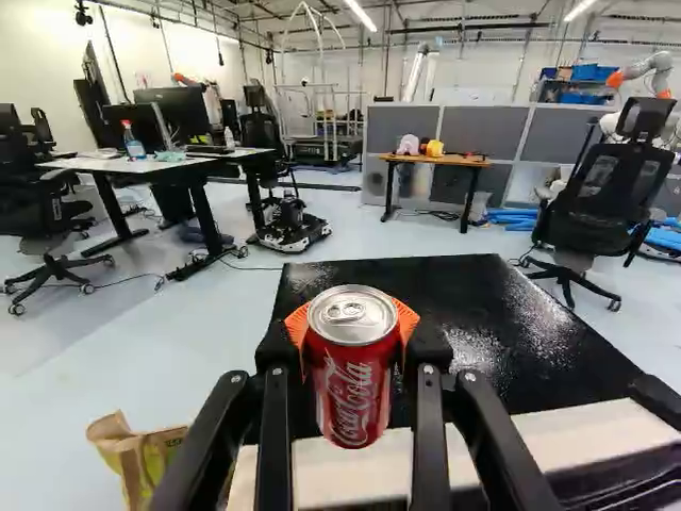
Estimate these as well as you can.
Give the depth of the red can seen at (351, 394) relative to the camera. 16cm
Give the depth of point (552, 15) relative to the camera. 542cm
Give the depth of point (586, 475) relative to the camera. 22cm
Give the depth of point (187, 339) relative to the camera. 139cm
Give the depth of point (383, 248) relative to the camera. 236cm
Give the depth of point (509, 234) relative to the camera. 265cm
